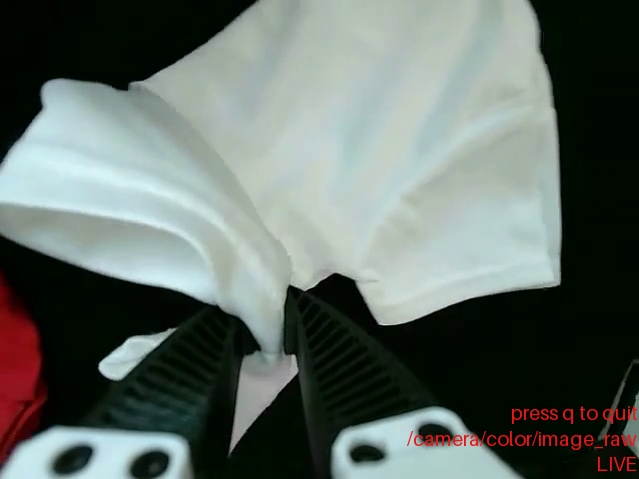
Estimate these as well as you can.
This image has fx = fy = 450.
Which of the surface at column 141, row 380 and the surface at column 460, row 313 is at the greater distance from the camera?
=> the surface at column 460, row 313
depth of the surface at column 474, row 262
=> approximately 25.9 centimetres
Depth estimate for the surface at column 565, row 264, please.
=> approximately 24.7 centimetres
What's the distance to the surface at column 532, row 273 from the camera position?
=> approximately 25.6 centimetres
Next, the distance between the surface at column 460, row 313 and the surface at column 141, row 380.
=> approximately 20.2 centimetres
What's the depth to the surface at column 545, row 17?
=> approximately 22.4 centimetres
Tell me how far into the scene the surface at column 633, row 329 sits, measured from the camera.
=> approximately 25.1 centimetres
